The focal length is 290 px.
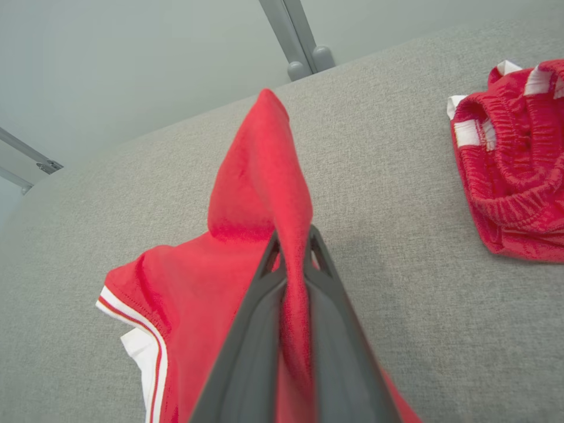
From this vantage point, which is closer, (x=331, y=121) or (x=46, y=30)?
(x=331, y=121)

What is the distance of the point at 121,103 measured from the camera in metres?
0.751

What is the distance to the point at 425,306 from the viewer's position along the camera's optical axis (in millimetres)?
169

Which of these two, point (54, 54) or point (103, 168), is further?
point (54, 54)

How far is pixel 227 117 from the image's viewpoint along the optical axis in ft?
1.234

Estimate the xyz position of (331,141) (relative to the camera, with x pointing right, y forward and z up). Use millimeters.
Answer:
(46, 265, 65)

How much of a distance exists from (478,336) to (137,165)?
420 mm

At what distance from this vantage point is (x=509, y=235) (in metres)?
0.154

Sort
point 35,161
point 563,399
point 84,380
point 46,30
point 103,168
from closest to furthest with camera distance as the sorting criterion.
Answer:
point 563,399 → point 84,380 → point 103,168 → point 46,30 → point 35,161

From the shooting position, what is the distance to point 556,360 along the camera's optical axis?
0.441ft

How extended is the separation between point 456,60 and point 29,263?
578mm

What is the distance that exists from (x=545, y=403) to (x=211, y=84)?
73.8cm

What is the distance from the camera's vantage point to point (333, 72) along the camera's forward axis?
13.31 inches

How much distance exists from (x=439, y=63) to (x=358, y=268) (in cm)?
21.7

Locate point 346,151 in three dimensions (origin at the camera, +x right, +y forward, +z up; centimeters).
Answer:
(5.7, 25.2, 5.2)

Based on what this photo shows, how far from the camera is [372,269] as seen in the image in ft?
0.628

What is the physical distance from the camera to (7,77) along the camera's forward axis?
711mm
